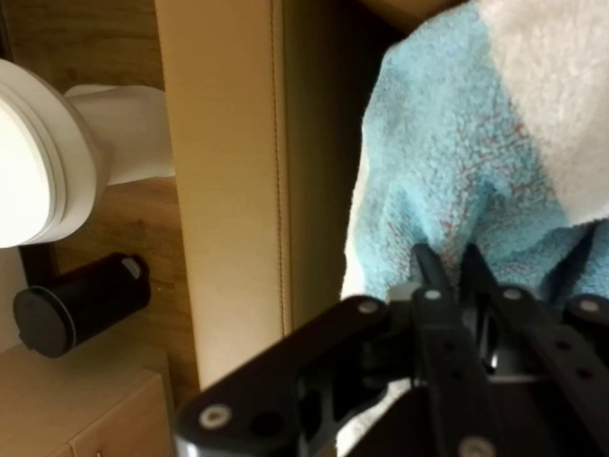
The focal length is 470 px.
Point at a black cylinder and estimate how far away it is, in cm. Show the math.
Pixel: (67, 308)
Edge pixels: (71, 271), (96, 334)
Size in the image = sqrt((96 - 71)^2 + (334 - 271)^2) = 68 px
Real size ≈ 18.9 cm
Distance = focal length * real size / size in the image = 470 * 18.9 / 68 = 130.6 cm
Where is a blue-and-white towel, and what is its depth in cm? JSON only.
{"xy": [566, 113], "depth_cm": 14.1}
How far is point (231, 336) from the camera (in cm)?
37.9
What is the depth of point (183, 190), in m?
0.352
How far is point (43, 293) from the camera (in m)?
1.210
